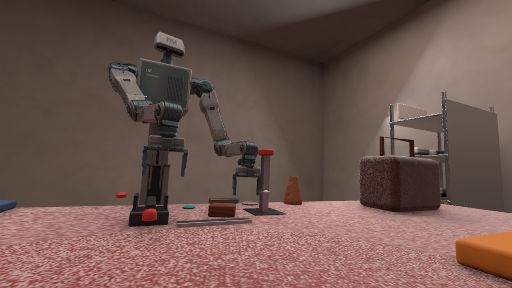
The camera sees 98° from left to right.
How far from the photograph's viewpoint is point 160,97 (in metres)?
1.287

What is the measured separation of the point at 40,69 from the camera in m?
3.268

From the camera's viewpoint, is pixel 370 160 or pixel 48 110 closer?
pixel 370 160

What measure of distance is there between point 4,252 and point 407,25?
16.180 ft

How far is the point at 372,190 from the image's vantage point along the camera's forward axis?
1.092 metres

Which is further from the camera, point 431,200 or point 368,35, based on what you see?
point 368,35

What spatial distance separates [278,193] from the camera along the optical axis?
4.705 m

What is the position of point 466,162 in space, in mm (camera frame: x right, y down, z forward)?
(1936, 170, 2055)

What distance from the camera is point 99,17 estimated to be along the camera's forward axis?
363.2cm

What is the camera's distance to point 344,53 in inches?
194.97

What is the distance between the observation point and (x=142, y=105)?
3.112ft

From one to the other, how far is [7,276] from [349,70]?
17.514 feet

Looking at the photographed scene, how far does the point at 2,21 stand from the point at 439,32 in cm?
624.0

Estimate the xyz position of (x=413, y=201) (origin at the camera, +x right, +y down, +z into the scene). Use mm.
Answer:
(723, 264, 1025)

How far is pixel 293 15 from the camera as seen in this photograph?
12.760 ft

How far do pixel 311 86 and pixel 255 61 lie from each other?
1.495m

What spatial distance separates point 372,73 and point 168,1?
383.6 cm

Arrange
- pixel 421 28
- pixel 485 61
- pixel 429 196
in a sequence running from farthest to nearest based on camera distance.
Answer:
pixel 421 28 > pixel 485 61 > pixel 429 196

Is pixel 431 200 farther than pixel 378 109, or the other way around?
pixel 378 109

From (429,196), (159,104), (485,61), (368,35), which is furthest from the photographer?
(368,35)

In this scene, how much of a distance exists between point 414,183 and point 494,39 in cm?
307.9

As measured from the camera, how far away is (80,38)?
3501 mm

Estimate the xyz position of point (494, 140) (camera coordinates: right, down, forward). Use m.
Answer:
(2.473, -0.036, 2.317)
